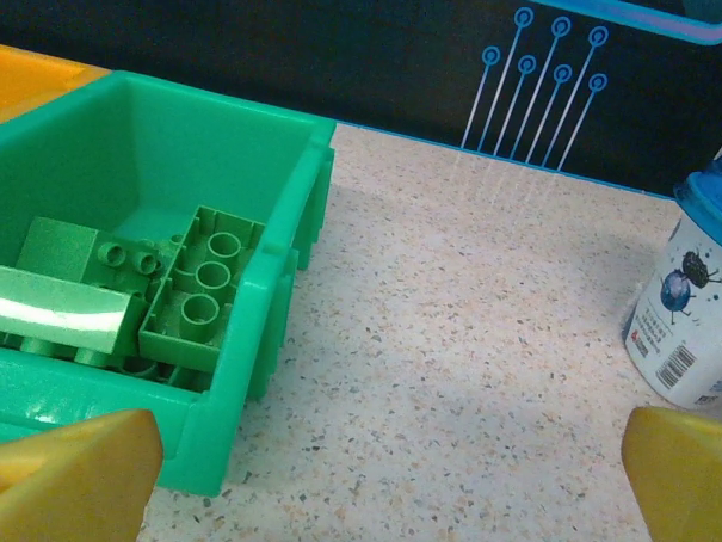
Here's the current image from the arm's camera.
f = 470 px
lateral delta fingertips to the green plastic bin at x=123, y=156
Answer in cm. left by 13.7
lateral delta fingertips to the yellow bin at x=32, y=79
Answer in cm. left by 17.9
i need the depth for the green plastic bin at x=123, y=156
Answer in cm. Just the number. 23.9
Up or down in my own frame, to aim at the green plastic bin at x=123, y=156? up
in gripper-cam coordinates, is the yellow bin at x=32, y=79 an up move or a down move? up
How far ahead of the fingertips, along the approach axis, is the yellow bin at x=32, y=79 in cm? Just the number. 18.1
